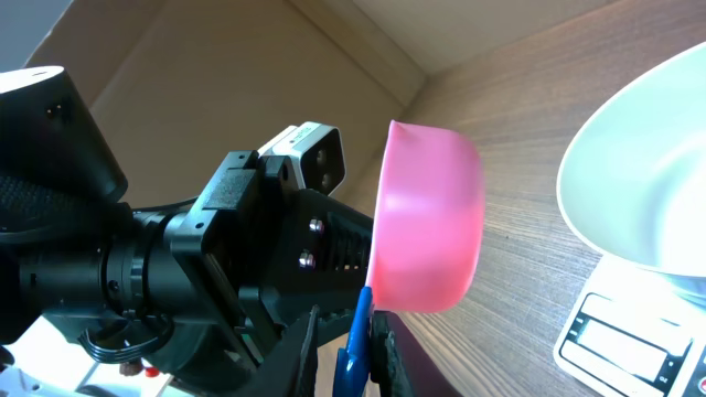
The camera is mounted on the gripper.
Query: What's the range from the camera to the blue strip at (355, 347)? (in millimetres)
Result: 85 millimetres
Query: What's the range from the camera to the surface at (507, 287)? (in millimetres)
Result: 365 millimetres
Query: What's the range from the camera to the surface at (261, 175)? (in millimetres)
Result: 162 millimetres
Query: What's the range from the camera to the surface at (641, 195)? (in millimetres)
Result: 260 millimetres
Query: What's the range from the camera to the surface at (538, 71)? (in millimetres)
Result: 552 millimetres
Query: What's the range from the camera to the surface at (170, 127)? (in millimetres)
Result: 807 millimetres
